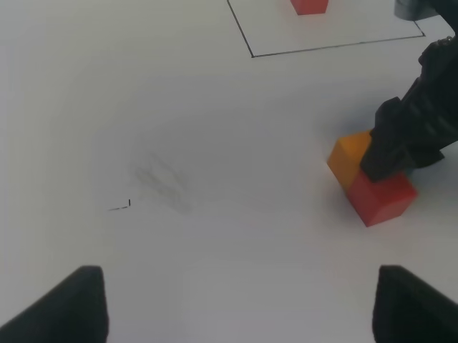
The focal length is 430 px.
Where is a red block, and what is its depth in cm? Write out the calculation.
Location: (381, 201)
Edge pixels: (355, 209), (405, 176)
Size in pixels = √((405 - 355)² + (209 - 176)²) = 60 px
Real size ≈ 5.1 cm
Distance = focal length × real size / size in pixels = 430 × 5.1 / 60 = 36.5 cm
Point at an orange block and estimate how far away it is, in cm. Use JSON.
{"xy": [348, 150], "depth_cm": 39.1}
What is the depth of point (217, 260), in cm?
36.3
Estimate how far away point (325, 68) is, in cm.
50.4
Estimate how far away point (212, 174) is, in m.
0.411
